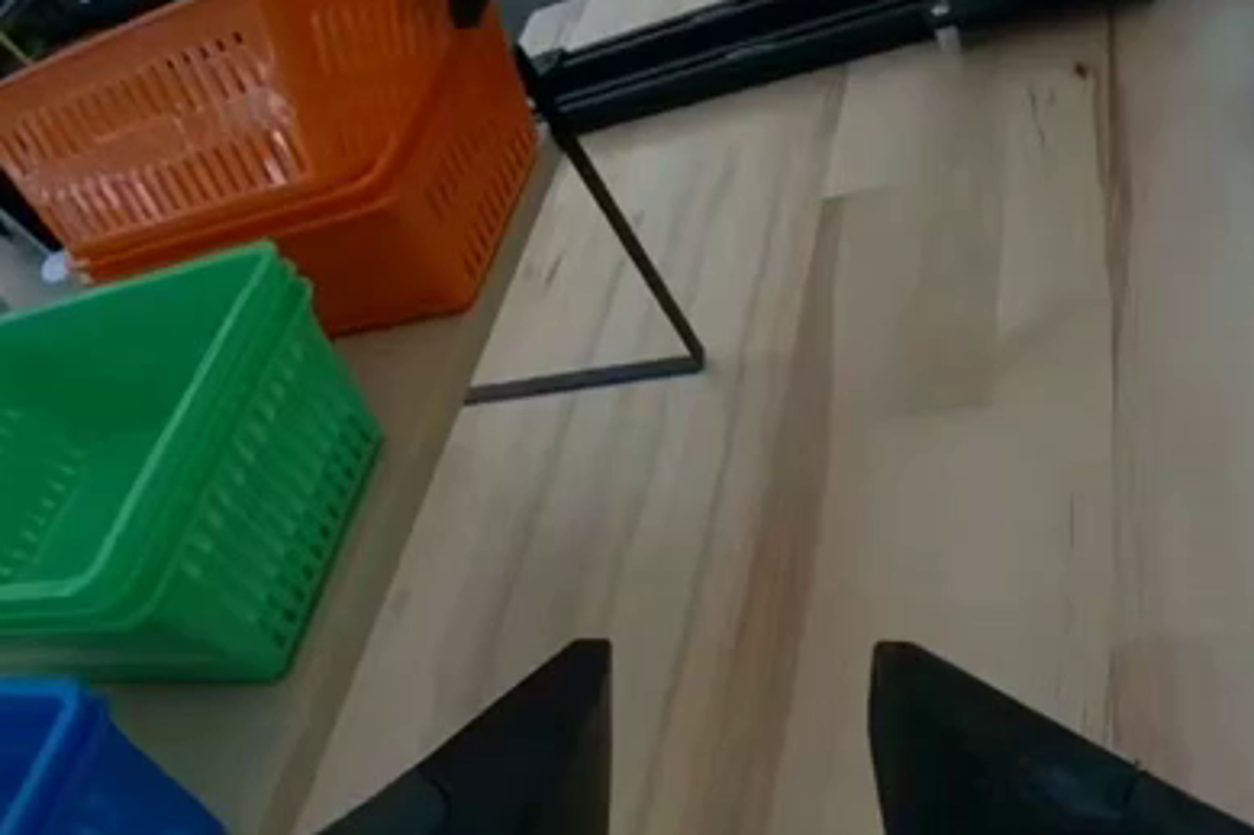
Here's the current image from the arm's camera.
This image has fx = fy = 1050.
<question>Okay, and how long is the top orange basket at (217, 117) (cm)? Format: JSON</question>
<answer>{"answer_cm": 15.8}</answer>
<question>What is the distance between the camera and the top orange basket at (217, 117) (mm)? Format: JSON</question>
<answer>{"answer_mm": 317}</answer>
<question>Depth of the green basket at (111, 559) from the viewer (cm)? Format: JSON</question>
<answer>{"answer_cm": 23.6}</answer>
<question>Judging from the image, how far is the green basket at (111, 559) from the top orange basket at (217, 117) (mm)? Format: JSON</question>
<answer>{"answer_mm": 155}</answer>
